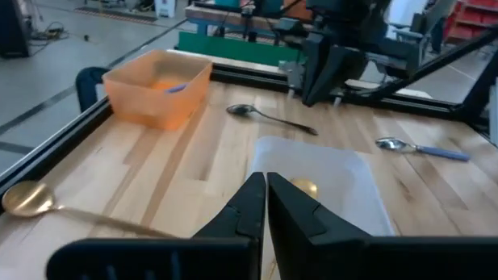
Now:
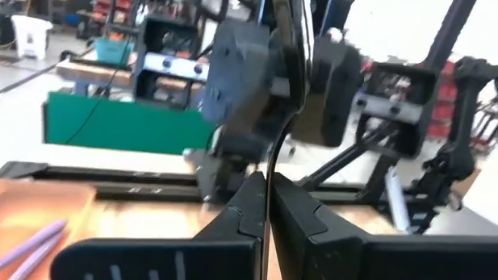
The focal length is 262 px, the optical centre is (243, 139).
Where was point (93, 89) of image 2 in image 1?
[211, 30]
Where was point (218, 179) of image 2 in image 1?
[304, 76]
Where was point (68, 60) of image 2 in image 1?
[193, 5]
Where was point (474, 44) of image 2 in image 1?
out of view
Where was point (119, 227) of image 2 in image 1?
[227, 94]
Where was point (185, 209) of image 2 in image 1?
[275, 94]
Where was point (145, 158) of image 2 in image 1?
[248, 64]
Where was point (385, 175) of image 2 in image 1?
[490, 87]
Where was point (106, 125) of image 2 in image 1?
hidden
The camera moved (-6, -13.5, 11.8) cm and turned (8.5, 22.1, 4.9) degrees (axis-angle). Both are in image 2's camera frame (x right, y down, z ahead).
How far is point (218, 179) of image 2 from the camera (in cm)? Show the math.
In image 1: (304, 76)
Lens distortion: small
With the camera's turn undone = (304, 76) rotated by (-8.5, -22.1, -4.9) degrees = (197, 116)
Shift in y = 116 - 179 = -63 px
Pixels from centre = 116 - 139 = -23 px
Depth = (focal length * move down - pixels from centre * move ahead) / shift = (262 * (-13.5) - (-23) * 11.8) / (-63) = (-3537 - (-271.4)) / (-63) = -3265.6 / (-63) = 51.8 cm
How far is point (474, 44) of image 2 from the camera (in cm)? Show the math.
In image 1: out of view, so can't triangulate
Estimated depth ~ 317.1 cm
